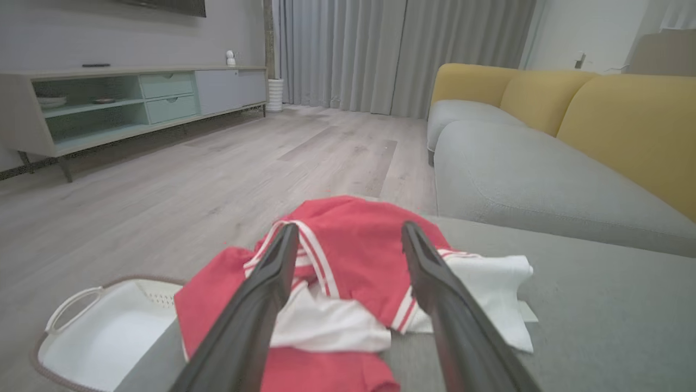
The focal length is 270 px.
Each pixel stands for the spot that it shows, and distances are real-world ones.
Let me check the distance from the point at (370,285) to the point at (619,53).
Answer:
218 centimetres
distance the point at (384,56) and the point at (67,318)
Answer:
373 centimetres
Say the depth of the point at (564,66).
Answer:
204 centimetres
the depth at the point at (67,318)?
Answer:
49 centimetres
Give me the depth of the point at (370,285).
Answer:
26 centimetres
